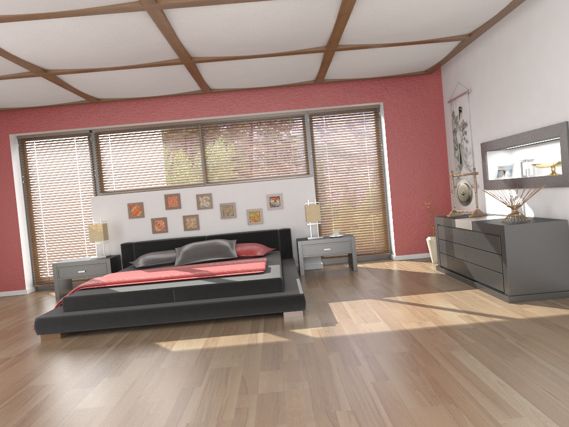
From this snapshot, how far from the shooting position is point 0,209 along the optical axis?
6.45 meters

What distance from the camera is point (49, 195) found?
6.64m

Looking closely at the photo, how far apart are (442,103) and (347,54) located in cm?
206

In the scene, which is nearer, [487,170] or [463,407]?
[463,407]

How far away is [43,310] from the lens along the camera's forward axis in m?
5.26

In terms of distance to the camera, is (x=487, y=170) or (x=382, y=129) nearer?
(x=487, y=170)

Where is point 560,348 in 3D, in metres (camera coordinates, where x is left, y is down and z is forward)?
(-1.55, 0.76, 2.77)

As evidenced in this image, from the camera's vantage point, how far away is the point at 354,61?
5.27 m

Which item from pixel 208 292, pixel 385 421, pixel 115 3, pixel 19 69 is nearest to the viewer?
pixel 385 421

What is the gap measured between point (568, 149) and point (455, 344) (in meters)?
1.94

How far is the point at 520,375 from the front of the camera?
244cm

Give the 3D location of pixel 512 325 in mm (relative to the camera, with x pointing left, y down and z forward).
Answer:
(-1508, 742, 3267)

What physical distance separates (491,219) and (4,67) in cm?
461

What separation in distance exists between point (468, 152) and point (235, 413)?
4541mm

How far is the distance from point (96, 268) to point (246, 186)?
6.88 feet

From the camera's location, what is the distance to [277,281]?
4.13 metres

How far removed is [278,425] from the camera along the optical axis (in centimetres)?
214

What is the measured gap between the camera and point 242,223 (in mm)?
6409

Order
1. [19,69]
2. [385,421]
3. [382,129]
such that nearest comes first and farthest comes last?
1. [385,421]
2. [19,69]
3. [382,129]

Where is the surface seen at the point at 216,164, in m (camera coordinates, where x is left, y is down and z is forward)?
(0.93, -0.66, 6.71)

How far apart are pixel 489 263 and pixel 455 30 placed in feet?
7.00

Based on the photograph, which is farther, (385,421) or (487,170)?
(487,170)

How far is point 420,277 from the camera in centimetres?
521
